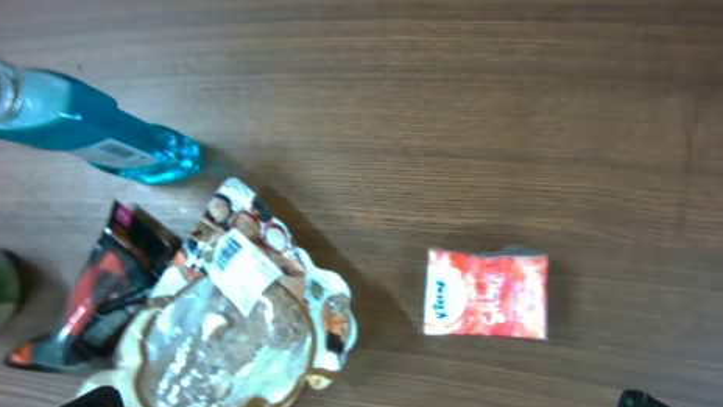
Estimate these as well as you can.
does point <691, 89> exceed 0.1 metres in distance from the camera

Yep

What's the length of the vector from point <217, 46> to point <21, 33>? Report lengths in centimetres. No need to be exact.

About 18 centimetres

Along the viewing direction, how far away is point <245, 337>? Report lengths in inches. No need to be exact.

About 13 inches

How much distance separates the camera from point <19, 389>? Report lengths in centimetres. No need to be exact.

About 38 centimetres

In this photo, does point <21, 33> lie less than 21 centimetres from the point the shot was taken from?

Nope

